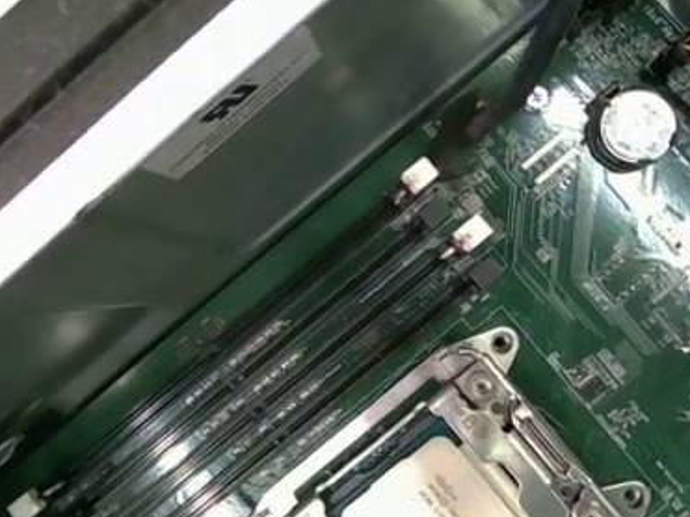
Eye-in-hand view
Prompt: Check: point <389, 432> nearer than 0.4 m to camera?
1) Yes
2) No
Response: 1

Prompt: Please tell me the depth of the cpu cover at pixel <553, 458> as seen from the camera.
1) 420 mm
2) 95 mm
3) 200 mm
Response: 3

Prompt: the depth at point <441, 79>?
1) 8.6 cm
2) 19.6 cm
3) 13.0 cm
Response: 2

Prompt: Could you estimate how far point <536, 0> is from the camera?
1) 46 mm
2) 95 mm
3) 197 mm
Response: 3

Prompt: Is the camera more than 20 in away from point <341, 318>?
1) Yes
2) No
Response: 2

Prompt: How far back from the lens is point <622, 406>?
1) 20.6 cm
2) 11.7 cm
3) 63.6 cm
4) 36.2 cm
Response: 1

